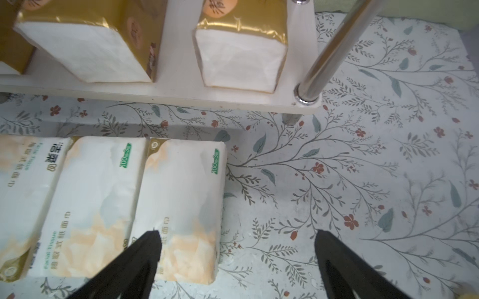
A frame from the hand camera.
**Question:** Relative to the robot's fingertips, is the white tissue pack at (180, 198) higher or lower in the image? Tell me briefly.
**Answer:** In the image, the white tissue pack at (180, 198) appears higher than the robot's fingertips.

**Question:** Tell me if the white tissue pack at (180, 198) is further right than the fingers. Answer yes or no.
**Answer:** no

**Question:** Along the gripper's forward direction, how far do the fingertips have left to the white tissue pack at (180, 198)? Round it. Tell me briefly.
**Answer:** That'd be 7 cm.

